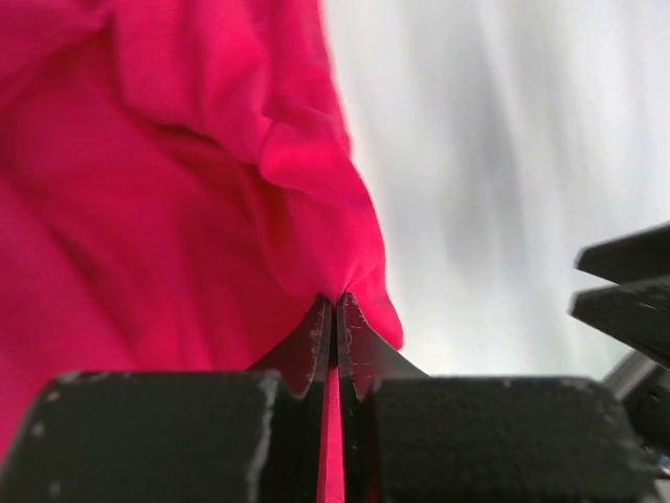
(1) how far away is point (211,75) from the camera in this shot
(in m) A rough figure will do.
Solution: Approximately 0.16m.
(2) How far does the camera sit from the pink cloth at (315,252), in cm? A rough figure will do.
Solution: That's 15cm.
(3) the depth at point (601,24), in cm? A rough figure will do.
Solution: Point (601,24) sits about 32cm away.
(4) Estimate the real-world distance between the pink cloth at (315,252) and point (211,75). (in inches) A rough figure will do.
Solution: Just about 3in.
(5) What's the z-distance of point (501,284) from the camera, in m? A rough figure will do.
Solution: Roughly 0.30m from the viewpoint.
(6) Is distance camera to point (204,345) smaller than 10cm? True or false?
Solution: False
